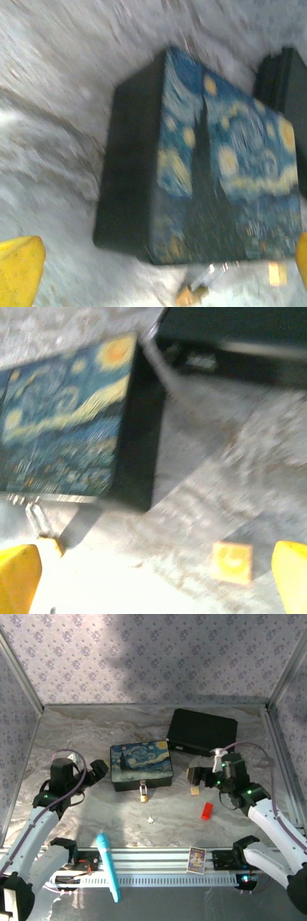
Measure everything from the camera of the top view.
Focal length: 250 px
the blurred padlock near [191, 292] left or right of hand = Right.
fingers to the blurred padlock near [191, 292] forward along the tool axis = 104 mm.
